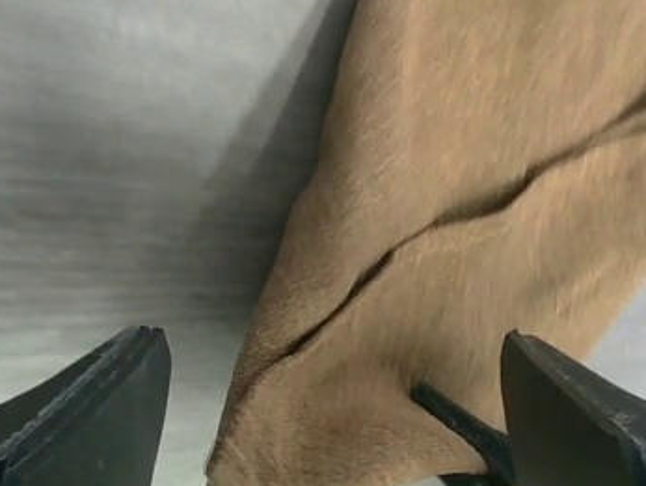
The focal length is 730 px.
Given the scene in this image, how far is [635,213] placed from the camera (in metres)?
0.288

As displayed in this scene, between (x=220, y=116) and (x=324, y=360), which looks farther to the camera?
(x=324, y=360)

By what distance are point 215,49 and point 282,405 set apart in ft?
0.302

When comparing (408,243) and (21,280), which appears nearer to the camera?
(21,280)

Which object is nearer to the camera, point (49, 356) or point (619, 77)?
point (49, 356)

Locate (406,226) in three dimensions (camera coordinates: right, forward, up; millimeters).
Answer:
(25, 214, 5)

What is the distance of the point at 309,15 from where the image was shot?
174 millimetres

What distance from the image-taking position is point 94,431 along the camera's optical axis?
104 millimetres

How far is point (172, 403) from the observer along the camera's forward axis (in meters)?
0.192

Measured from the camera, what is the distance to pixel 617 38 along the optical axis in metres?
0.248

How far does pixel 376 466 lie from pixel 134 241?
0.094m

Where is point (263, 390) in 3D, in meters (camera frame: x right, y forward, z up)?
(-0.015, 0.186, -0.037)

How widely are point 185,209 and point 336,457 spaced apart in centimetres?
8.1

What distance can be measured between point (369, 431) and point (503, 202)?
3.47 inches

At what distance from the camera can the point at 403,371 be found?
0.235 meters

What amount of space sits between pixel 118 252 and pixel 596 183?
18.4 centimetres

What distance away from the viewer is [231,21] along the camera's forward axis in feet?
0.530

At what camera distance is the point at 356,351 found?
8.46 inches

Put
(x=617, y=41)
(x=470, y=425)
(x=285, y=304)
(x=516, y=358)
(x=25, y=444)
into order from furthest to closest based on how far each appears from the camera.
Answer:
(x=617, y=41), (x=470, y=425), (x=285, y=304), (x=516, y=358), (x=25, y=444)

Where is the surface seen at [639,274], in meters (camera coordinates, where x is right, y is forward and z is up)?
(0.133, 0.302, -0.013)

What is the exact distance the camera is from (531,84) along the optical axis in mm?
228

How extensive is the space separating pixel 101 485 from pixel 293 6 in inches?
4.42

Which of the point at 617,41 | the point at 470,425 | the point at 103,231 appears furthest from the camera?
the point at 617,41
